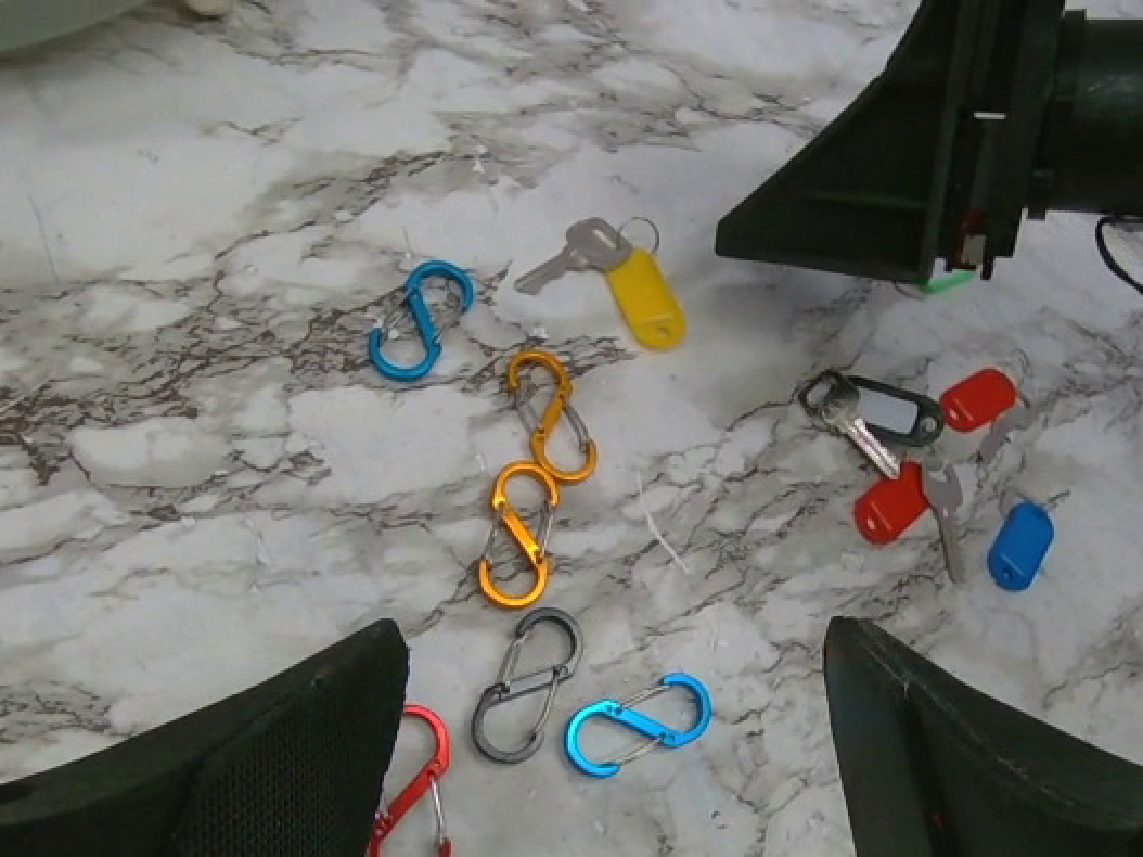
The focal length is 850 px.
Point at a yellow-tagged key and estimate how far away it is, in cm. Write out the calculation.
Location: (640, 291)
Opposite edges: (626, 260), (670, 348)
Apparent size = √((670 - 626)² + (348 - 260)²) = 98 px
Actual size ≈ 4.0 cm
Depth = focal length · actual size / apparent size = 850 · 4.0 / 98 = 34.7 cm
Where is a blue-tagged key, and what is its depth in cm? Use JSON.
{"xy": [1018, 554], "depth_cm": 36.1}
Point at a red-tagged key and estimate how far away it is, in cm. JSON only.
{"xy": [892, 504], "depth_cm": 34.6}
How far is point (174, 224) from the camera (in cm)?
27.4
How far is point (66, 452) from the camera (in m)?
0.24
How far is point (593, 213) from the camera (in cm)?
34.4
